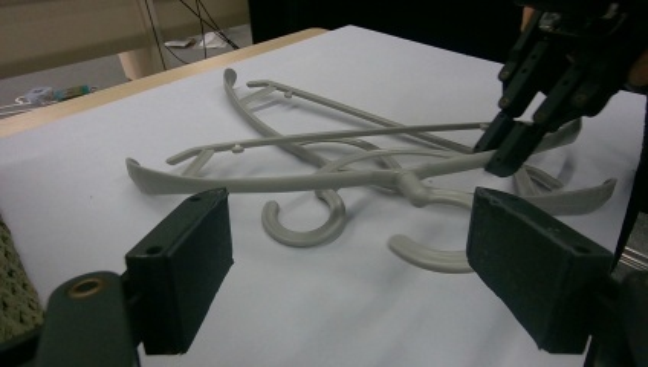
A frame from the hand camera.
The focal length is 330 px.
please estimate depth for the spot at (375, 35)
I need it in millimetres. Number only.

623

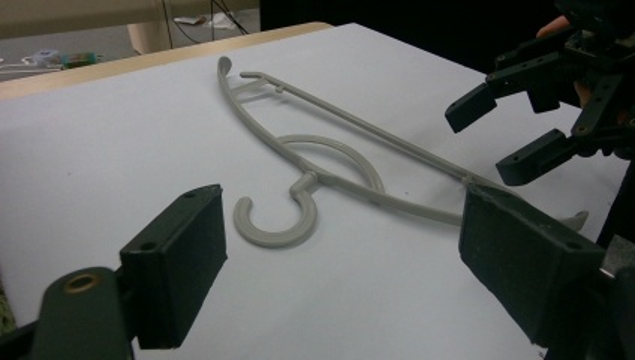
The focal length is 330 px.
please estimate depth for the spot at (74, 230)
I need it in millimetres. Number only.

232

